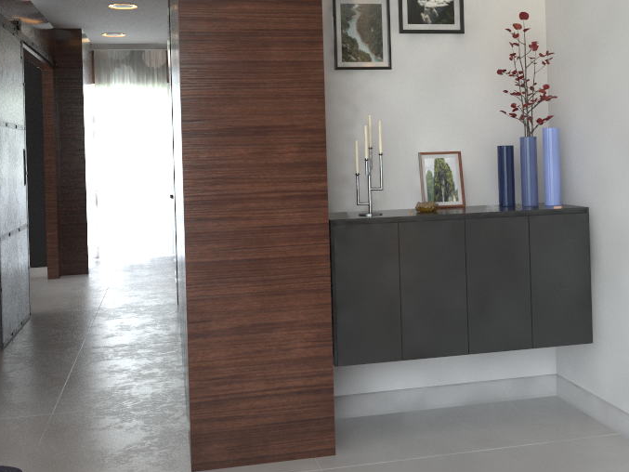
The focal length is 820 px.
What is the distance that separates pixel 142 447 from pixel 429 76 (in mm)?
2012

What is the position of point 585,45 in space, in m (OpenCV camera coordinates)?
(1.17, -0.82, 3.41)

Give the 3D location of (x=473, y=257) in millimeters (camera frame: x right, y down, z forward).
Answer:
(656, 90, 3383)

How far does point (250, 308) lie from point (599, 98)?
1.67 m

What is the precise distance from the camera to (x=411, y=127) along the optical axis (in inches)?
145

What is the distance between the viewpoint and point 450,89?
12.2 feet

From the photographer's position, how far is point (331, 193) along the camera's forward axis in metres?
3.66

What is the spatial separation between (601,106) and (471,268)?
0.87 m

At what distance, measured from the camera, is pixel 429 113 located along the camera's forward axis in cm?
370

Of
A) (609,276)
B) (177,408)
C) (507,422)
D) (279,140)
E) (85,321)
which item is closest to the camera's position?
(279,140)

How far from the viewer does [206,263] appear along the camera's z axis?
10.3ft

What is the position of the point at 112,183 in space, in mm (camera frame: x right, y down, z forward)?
(-2410, -637, 9966)

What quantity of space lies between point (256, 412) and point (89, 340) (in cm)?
264

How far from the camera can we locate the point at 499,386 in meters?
3.87

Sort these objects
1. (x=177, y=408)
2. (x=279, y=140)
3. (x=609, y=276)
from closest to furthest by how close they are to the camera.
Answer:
1. (x=279, y=140)
2. (x=609, y=276)
3. (x=177, y=408)

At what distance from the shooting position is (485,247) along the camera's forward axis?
11.1ft

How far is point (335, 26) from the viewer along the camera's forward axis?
3.58m

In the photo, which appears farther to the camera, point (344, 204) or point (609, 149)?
point (344, 204)

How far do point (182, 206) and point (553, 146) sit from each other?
5.33ft

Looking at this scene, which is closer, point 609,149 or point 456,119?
point 609,149

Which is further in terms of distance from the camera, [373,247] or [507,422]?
[507,422]

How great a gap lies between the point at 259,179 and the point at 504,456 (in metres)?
1.41

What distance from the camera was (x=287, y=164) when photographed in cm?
317
